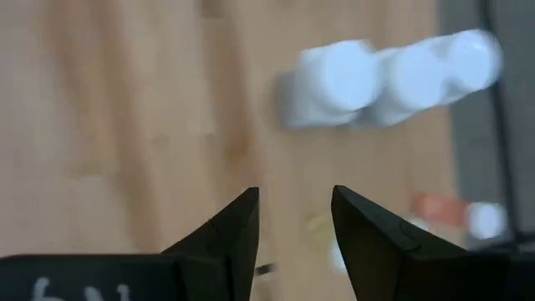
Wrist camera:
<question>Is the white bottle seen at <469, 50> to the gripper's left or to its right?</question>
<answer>right</answer>
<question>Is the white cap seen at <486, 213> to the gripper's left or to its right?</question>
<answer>right</answer>
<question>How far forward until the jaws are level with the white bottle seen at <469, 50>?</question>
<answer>~3 inches</answer>
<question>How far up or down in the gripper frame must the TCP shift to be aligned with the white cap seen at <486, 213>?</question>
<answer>2 inches down</answer>
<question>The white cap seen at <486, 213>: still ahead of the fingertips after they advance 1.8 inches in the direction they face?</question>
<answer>yep</answer>
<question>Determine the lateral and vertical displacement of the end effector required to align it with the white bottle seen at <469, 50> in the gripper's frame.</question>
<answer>4 inches right and 2 inches up</answer>
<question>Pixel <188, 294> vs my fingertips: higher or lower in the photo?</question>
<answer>lower</answer>
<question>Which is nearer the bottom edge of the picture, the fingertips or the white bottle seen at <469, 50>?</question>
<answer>the fingertips</answer>
